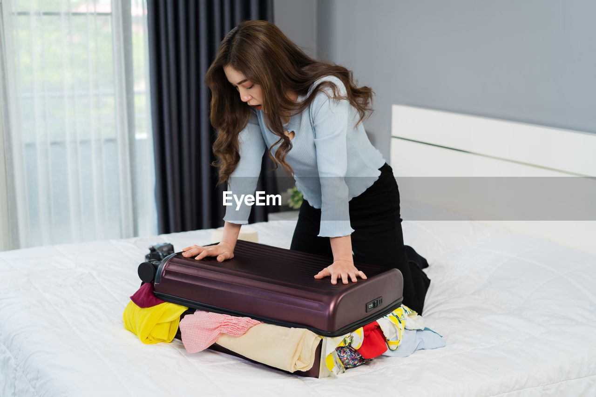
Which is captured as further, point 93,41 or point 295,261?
point 93,41

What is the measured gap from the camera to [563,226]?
2.40m

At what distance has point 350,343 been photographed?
154cm

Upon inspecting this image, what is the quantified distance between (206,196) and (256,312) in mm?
2237

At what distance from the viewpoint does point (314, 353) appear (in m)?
1.46

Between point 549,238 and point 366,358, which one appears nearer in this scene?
point 366,358

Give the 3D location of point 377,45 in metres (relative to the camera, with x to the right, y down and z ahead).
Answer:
(0.46, -0.89, 3.46)

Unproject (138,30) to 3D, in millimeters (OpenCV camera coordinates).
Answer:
(-915, -970, 3432)

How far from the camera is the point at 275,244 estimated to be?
2621mm

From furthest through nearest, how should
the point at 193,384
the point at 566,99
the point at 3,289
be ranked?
the point at 566,99
the point at 3,289
the point at 193,384

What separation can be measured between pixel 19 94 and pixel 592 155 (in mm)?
2788

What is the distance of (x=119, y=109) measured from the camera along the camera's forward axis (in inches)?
135

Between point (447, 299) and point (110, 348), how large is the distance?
1.12 metres

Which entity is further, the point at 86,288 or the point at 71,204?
the point at 71,204

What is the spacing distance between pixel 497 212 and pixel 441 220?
272 millimetres

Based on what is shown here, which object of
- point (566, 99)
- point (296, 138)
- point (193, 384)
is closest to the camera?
point (193, 384)

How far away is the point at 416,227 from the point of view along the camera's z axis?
263cm

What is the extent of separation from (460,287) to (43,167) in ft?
7.72

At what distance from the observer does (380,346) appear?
62.3 inches

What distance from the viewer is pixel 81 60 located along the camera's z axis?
3.30 m

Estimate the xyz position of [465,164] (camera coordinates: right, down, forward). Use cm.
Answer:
(78, -16, 279)

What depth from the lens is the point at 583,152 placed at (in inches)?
89.4

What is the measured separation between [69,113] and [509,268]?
2.46 metres
